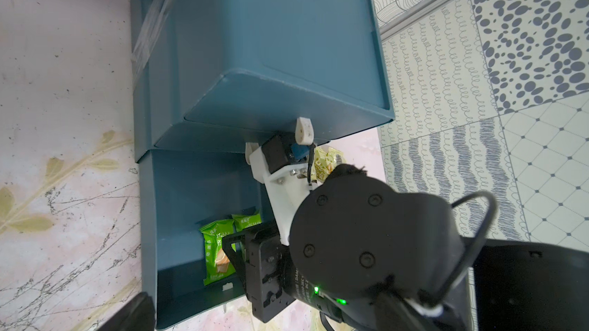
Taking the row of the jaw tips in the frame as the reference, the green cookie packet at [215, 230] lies above it.
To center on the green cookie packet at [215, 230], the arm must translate left.
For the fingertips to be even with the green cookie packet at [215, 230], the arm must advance 18.1 cm.
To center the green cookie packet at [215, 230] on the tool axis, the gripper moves 6.6 cm to the left and 11.6 cm down.
